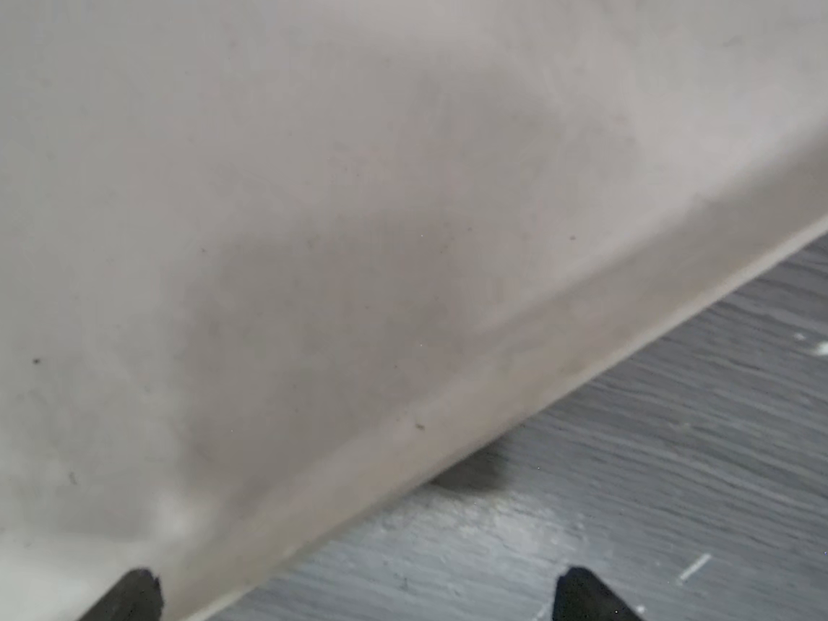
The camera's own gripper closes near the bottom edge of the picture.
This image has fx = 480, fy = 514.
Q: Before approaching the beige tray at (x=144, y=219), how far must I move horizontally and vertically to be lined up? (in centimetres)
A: 4.0 cm left, 6.3 cm up.
